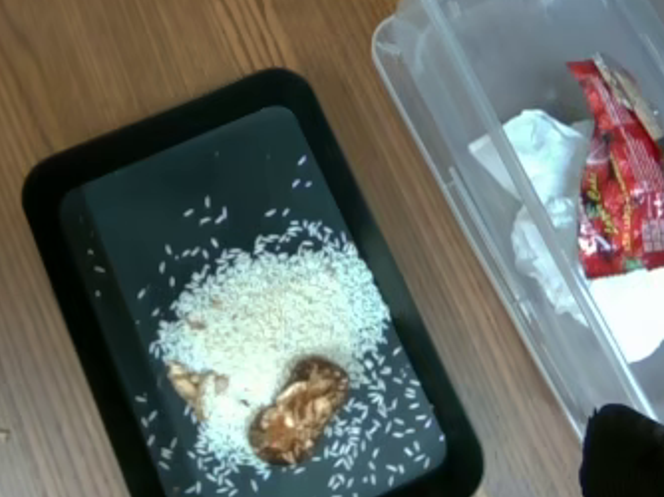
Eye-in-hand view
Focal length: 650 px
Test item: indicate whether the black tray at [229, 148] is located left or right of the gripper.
Left, as far as I can tell.
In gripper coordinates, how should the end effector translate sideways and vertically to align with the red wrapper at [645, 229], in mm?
To center the red wrapper at [645, 229] on the tool axis, the gripper moves 205 millimetres to the right and 99 millimetres down.
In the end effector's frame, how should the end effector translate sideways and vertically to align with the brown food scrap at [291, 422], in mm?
It's 7 millimetres to the right and 211 millimetres down in the gripper's frame.
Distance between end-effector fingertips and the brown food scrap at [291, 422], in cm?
Estimated at 30.1 centimetres.
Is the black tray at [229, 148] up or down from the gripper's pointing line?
For pointing at the black tray at [229, 148], the required vertical shift in gripper coordinates is down.
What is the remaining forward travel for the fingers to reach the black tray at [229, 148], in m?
Approx. 0.325 metres.
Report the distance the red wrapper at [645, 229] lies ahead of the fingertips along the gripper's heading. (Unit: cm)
Roughly 24.6 centimetres ahead of the tips.
